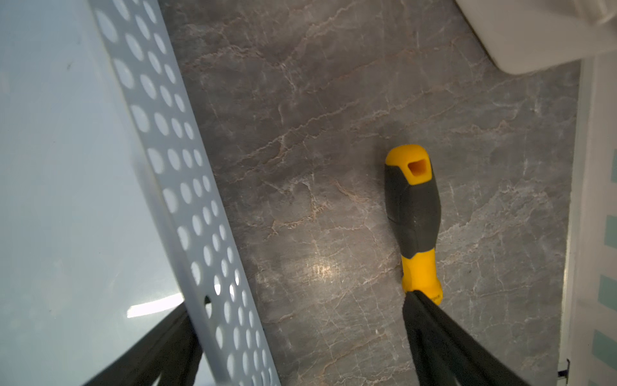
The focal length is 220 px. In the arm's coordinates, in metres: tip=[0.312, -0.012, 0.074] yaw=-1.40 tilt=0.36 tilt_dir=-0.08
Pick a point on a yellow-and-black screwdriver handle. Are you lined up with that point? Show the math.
Yellow-and-black screwdriver handle: at (412, 195)
Where the gripper would land: (296, 248)
Offset right in the picture: about 0.069 m
Offset up in the picture: about 0.042 m
Picture right, in the arm's axes = (cos(yaw), sin(yaw)) = (cos(-1.40), sin(-1.40)) = (0.170, -0.985)
Picture up, in the arm's axes = (-sin(yaw), cos(yaw)) = (0.985, 0.170)
Move = offset right * picture right + offset up * picture up = 0.069 * (0.170, -0.985) + 0.042 * (0.985, 0.170) = (0.053, -0.061) m
Target = tip + move = (0.312, -0.012) + (0.053, -0.061) = (0.365, -0.073) m
Distance to move = sqrt(0.053^2 + (-0.061)^2) = 0.081 m
Lined up (within 0.02 m)? 0.081 >= 0.02, so no
